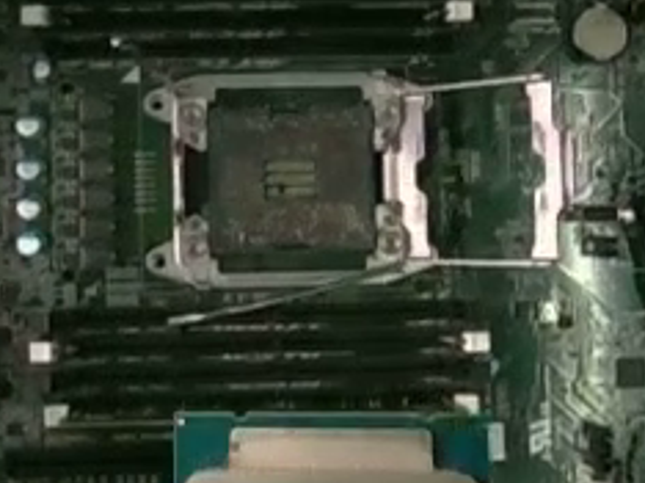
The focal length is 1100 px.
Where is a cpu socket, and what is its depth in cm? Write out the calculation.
Pixel: (293, 164)
Edges: (173, 182), (418, 178)
Span in the image = √((418 − 173)² + (182 − 178)²) = 245 px
Actual span ≈ 8.6 cm
Distance from the camera = focal length × actual span / span in the image = 1100 × 8.6 / 245 = 38.6 cm
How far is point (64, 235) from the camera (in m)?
0.384
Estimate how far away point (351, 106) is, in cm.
39.1
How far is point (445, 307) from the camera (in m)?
0.386
